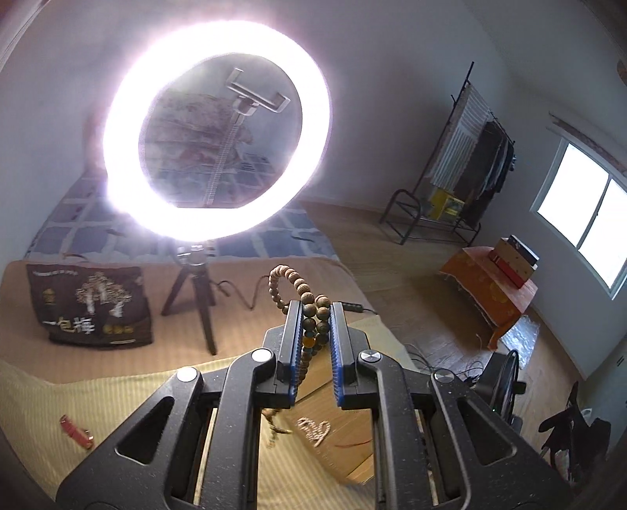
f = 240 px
closer to camera (point 388,124 vs point 414,166): Point 388,124
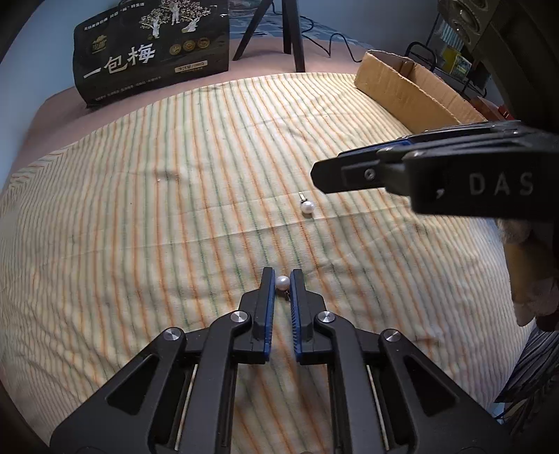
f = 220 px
closer to camera (point 268,289 vs point 372,137): Point 268,289
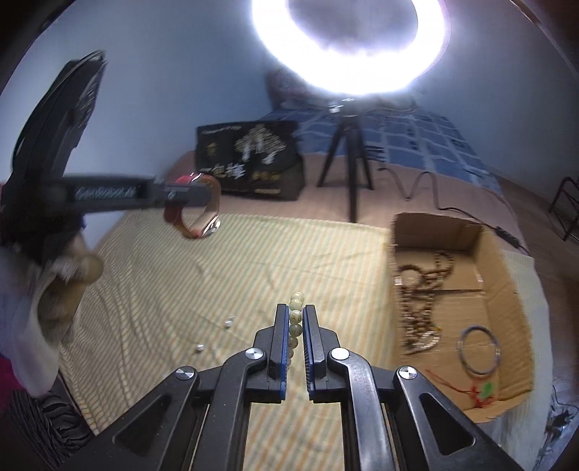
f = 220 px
closer to camera (point 357,178 vs point 263,283): Point 263,283
